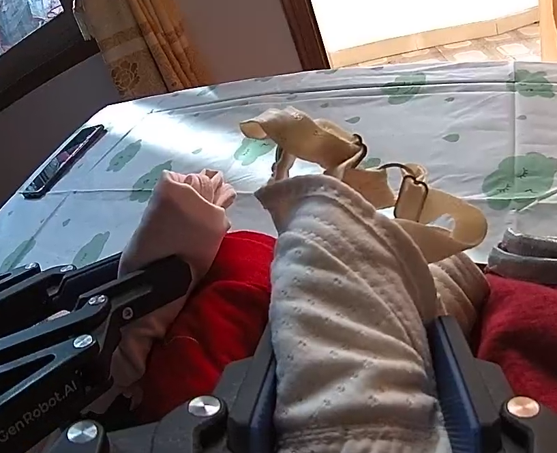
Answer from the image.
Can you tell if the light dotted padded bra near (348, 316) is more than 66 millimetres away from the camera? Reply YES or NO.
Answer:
YES
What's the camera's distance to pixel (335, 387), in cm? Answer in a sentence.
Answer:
The distance between the lens and pixel (335, 387) is 8.7 centimetres.
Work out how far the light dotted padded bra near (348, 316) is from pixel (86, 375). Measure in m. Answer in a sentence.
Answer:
The distance separating the light dotted padded bra near (348, 316) and pixel (86, 375) is roughly 0.088 metres.
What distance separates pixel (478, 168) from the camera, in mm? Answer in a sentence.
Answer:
Pixel (478, 168) lies at roughly 263 millimetres from the camera.
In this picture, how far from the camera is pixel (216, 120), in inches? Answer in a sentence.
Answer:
Looking through the camera, pixel (216, 120) is about 18.5 inches away.
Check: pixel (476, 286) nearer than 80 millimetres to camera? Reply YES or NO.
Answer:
NO
